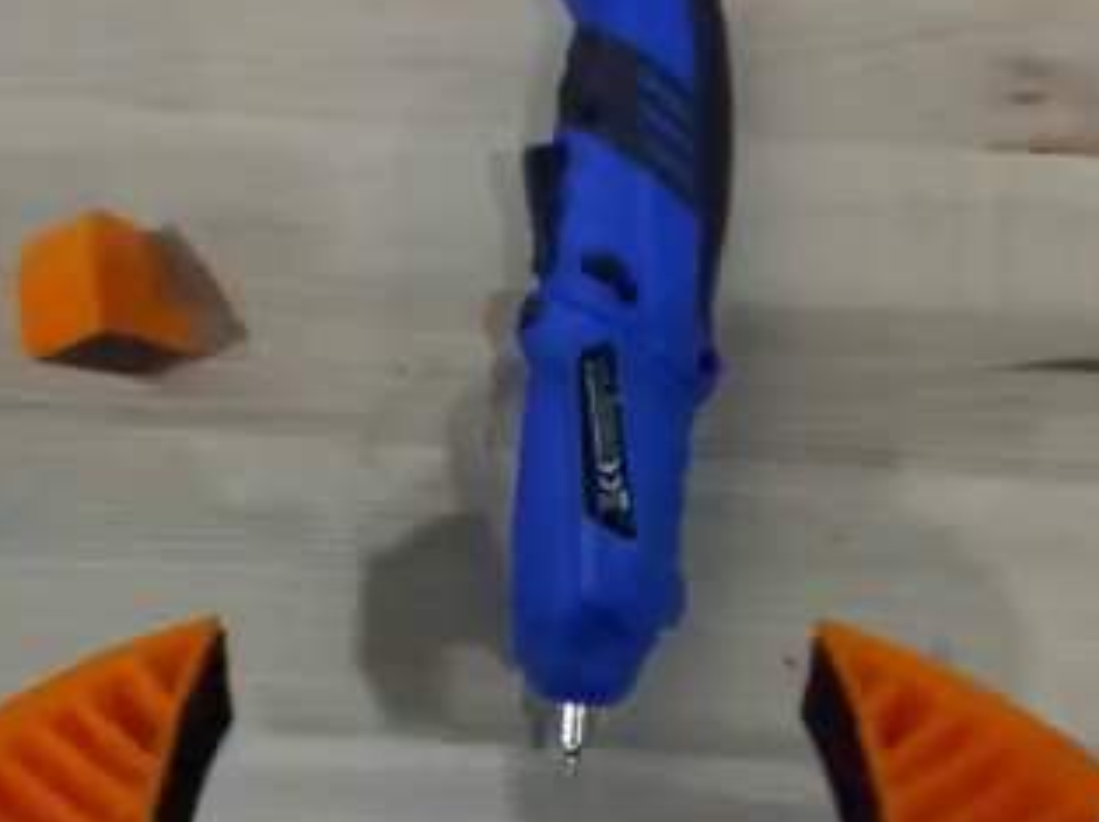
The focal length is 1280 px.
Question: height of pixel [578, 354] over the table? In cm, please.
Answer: 4.1 cm.

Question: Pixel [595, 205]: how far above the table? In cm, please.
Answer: 3.7 cm.

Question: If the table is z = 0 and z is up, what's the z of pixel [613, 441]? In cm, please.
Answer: 4.4 cm.

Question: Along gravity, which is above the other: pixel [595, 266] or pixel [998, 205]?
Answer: Pixel [595, 266].

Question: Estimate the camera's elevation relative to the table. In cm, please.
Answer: 37.8 cm.

